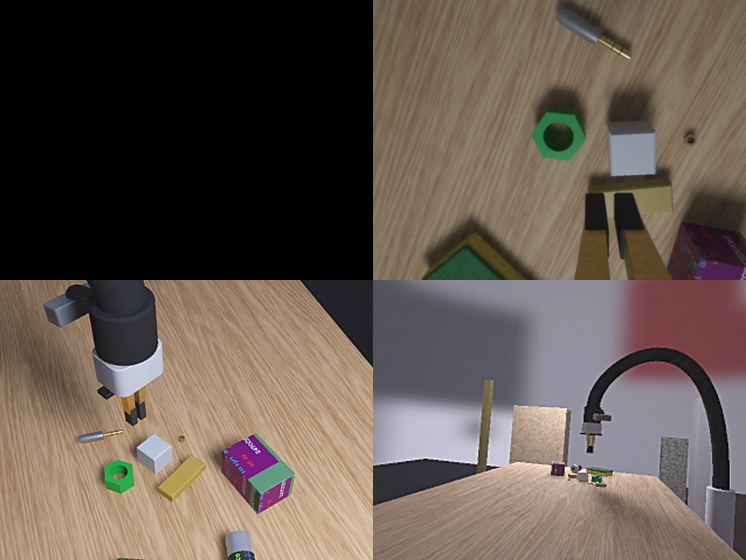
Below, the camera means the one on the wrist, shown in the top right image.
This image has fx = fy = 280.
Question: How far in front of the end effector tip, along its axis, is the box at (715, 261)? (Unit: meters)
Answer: 0.062 meters

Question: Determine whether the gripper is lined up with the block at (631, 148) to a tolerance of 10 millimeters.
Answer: no

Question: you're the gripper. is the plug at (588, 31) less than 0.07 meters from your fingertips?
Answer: no

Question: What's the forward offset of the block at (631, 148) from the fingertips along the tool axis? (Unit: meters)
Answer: 0.075 meters

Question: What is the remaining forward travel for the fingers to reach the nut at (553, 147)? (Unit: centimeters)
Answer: 9.7 centimeters

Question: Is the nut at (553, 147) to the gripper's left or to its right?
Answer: left

